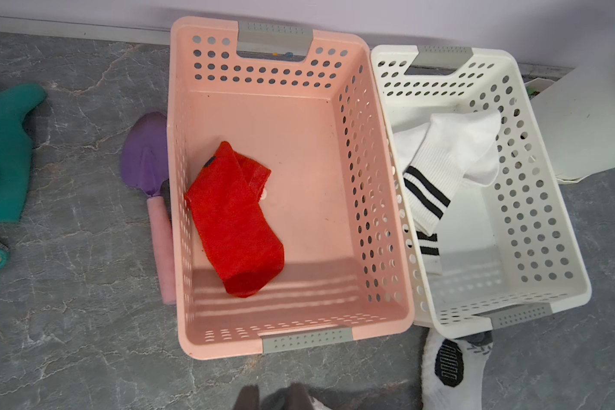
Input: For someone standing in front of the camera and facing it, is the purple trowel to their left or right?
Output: right
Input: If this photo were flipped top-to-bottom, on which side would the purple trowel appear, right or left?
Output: left
